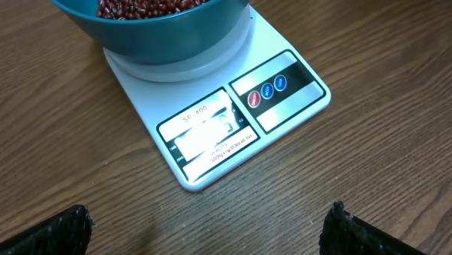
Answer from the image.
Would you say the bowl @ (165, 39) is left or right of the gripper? left
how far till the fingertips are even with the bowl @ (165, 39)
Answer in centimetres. 9.9 centimetres
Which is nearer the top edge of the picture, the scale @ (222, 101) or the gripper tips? the scale @ (222, 101)
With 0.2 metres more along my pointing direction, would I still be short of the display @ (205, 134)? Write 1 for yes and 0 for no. 0
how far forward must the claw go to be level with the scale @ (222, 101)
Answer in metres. 0.131 metres
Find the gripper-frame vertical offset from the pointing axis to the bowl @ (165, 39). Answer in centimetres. 5.6 centimetres up
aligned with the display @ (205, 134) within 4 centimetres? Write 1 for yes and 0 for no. 1
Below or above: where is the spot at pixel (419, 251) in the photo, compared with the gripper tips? below
